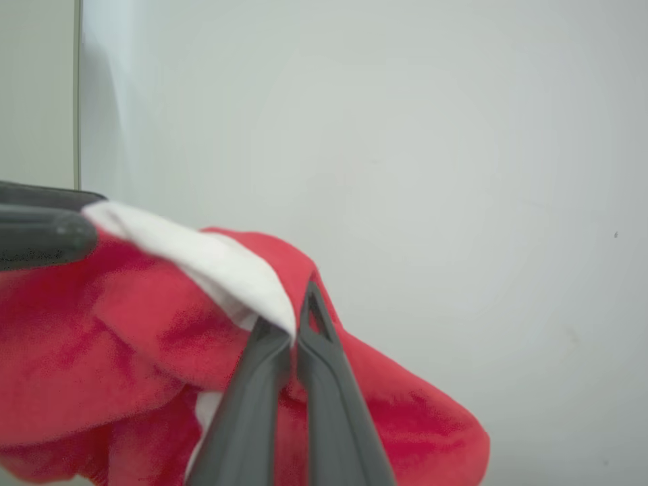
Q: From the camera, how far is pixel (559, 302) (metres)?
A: ~0.512 metres
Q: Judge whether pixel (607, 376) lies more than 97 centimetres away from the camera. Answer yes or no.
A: No
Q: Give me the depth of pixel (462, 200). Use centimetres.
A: ~55.2 centimetres
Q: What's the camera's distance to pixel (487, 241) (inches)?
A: ~21.5 inches
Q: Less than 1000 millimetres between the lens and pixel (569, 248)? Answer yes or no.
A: Yes
